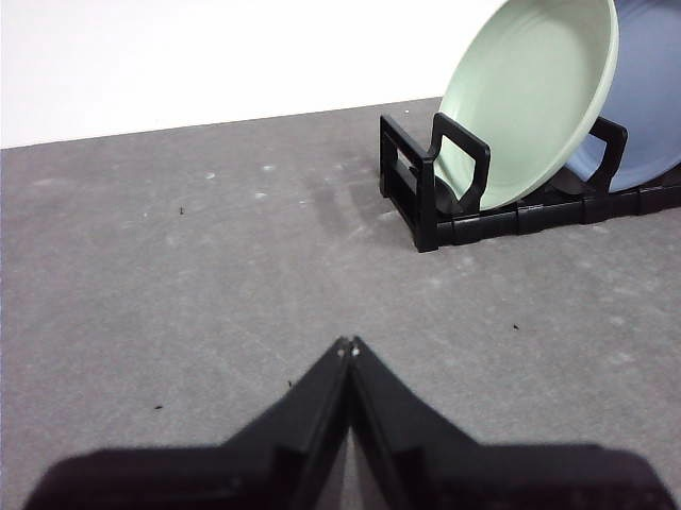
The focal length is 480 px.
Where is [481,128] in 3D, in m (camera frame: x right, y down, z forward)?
(0.123, -0.119, 0.449)

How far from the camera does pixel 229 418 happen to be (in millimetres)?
257

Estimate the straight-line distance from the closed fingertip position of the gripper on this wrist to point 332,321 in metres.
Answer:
0.20

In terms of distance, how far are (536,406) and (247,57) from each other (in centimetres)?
59.9

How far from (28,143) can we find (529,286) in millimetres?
670

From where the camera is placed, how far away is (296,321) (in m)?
0.32

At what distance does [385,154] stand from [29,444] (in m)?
0.35

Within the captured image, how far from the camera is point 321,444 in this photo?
0.284 ft

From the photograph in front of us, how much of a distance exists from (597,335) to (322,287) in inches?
7.15

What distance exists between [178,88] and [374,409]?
2.237 feet

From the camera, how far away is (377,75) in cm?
73.2

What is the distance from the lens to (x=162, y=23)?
629 millimetres

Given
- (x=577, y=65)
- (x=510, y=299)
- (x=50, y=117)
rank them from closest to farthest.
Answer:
(x=510, y=299) < (x=577, y=65) < (x=50, y=117)

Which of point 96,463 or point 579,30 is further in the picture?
point 579,30

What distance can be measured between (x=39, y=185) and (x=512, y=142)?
1.620ft

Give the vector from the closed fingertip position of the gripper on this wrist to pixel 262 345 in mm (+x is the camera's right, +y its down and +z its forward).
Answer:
(-55, 27, 179)

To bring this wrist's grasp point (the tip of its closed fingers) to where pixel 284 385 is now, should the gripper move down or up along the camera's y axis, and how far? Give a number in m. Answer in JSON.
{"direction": "down", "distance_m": 0.044}

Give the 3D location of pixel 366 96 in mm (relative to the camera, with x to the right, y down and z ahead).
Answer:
(28, -246, 745)

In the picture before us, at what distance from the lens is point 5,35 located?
0.59 m

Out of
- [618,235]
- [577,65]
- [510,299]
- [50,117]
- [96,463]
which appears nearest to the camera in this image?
[96,463]

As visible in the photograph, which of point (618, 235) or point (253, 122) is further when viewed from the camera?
point (253, 122)

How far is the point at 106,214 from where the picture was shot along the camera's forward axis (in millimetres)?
468

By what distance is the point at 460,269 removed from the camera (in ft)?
1.20

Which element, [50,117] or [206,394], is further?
[50,117]

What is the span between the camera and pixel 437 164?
0.47m

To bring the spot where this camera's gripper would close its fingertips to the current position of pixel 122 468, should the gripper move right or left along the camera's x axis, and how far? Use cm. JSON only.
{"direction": "left", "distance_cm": 2.6}

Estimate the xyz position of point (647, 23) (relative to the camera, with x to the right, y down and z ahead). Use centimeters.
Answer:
(26.0, -20.2, 41.9)
